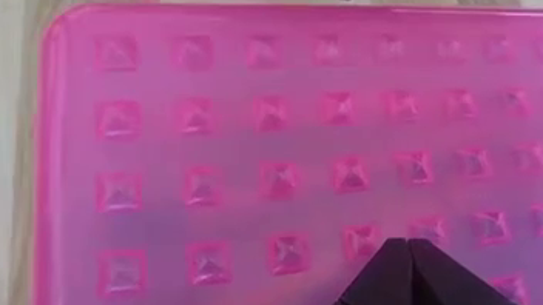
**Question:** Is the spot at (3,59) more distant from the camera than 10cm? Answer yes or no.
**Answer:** yes

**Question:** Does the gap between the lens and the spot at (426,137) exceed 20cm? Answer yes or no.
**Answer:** no

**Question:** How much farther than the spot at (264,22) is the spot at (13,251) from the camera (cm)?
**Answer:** about 3.2cm

